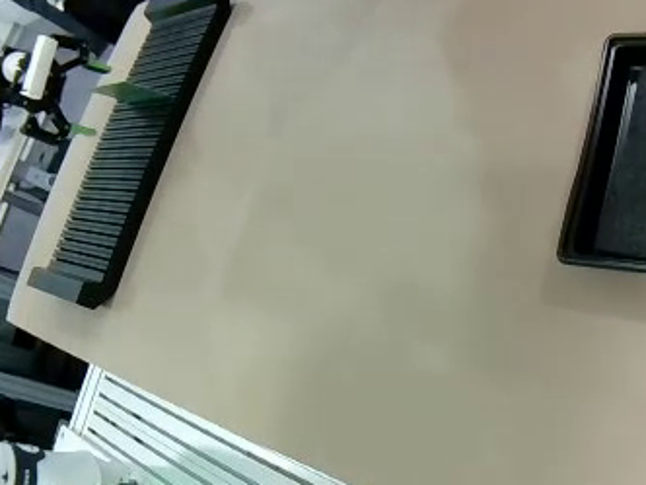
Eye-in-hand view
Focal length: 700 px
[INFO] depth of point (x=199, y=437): 89.0cm
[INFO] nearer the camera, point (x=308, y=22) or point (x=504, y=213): point (x=504, y=213)
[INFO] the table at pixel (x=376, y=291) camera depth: 59.3cm
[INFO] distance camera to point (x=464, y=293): 53.6cm
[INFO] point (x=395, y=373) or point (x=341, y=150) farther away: point (x=341, y=150)
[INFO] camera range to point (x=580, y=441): 43.0cm
